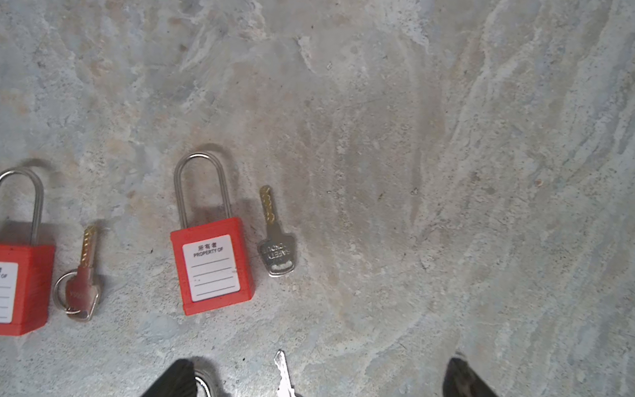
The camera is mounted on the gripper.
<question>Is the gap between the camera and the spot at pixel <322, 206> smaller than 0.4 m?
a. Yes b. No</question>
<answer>a</answer>
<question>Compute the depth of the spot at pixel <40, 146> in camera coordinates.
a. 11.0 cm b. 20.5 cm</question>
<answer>b</answer>
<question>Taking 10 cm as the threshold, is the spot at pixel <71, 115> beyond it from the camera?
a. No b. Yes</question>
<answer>b</answer>
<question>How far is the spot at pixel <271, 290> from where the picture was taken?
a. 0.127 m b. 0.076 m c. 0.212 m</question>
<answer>c</answer>
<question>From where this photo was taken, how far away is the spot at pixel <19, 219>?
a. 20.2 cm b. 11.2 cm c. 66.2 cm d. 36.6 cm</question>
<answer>a</answer>
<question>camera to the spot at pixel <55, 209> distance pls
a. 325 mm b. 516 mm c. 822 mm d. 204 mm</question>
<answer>d</answer>
